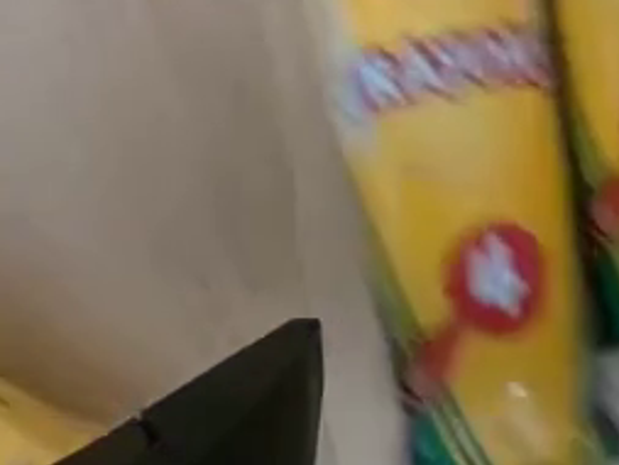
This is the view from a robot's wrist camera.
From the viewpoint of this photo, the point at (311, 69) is 12.8 cm away.
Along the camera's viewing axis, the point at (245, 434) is 7.6 cm out.
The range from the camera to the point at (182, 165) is 13.6 cm.
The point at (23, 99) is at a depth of 13.9 cm.
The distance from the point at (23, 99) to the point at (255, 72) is 4.0 cm.
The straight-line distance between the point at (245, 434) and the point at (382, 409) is 6.7 cm.
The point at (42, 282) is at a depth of 14.6 cm.
